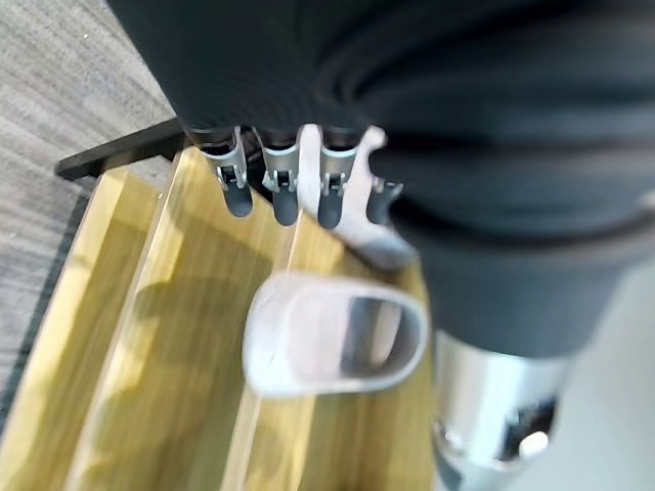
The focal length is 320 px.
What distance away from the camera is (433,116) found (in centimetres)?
5.6

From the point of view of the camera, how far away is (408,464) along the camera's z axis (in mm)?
349

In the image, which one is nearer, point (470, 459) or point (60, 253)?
point (470, 459)

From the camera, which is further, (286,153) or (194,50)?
(286,153)

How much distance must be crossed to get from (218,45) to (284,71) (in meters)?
0.014

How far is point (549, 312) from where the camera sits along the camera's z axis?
6.2 centimetres

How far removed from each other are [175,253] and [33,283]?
0.293 meters

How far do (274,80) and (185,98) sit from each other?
2.8cm

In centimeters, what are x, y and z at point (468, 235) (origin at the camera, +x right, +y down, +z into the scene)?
(2.5, -0.6, 6.1)

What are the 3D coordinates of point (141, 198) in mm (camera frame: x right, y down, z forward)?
(-299, -104, 488)

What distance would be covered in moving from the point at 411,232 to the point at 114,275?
52.2 centimetres

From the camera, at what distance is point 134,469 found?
324 millimetres

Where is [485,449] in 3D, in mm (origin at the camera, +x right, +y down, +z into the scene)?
(39, 48, 83)

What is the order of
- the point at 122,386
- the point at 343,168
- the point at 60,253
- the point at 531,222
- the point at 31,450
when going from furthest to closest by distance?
the point at 60,253
the point at 31,450
the point at 122,386
the point at 343,168
the point at 531,222

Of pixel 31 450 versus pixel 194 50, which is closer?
pixel 194 50

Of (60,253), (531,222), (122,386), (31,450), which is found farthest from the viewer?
(60,253)

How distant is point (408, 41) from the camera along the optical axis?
1.97 inches

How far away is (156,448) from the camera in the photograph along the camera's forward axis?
13.51 inches

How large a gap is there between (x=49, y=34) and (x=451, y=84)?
0.685 meters

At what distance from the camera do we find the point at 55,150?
47.7 centimetres

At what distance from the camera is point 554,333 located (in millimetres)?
64

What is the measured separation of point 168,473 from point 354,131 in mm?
423

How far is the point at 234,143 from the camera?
0.406 feet
